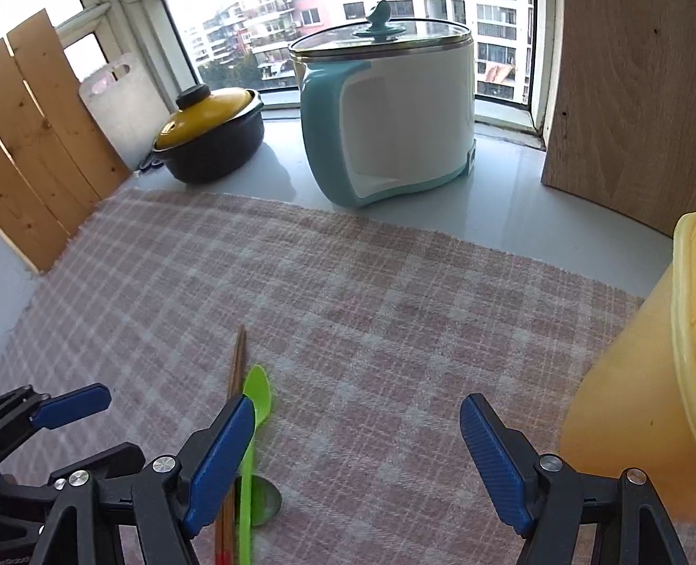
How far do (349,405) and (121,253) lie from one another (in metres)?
0.364

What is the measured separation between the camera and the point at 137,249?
0.349 m

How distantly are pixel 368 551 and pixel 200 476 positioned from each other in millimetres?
135

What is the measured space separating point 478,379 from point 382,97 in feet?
0.694

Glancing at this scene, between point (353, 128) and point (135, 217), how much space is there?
0.359m

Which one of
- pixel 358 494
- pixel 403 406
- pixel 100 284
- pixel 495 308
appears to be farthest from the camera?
pixel 100 284

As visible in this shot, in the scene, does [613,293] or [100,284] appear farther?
[100,284]

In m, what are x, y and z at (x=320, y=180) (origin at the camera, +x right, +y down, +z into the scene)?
(-0.023, -0.082, 0.254)

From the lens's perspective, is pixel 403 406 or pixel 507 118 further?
pixel 507 118

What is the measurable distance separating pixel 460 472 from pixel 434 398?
0.163 ft

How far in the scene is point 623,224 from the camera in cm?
24.2

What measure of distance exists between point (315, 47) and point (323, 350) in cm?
24.0

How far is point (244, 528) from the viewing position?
0.150 meters

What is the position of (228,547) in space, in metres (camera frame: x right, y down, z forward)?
(-0.078, 0.162, 0.142)

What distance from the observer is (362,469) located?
6.71 inches

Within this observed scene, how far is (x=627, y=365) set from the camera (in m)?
0.096

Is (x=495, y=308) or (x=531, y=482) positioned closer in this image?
(x=531, y=482)

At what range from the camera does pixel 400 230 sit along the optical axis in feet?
0.907

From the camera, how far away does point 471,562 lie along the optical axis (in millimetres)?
122

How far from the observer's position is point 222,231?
32.6cm

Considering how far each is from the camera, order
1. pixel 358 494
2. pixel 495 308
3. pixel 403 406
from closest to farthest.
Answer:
pixel 358 494 → pixel 403 406 → pixel 495 308

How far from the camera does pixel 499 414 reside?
17.3 centimetres

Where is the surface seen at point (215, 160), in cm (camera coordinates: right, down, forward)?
(-17.0, -15.9, 37.5)
